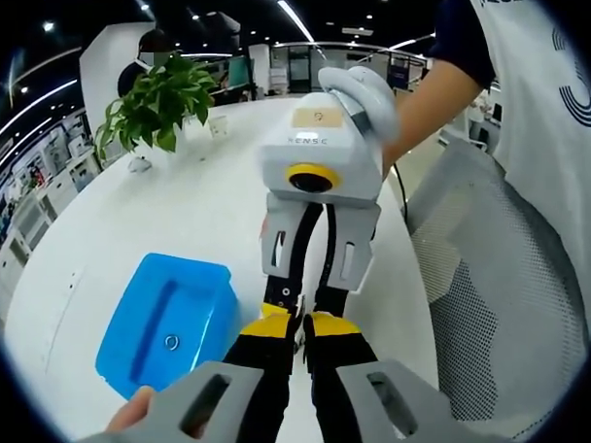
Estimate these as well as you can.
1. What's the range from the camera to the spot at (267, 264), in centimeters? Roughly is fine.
15 cm
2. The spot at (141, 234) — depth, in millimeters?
308 mm
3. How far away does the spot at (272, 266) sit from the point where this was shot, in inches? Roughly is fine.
6 in
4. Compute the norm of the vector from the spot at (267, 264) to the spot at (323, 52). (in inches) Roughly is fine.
265 in
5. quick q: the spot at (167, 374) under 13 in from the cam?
Yes
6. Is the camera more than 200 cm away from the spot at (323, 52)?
Yes
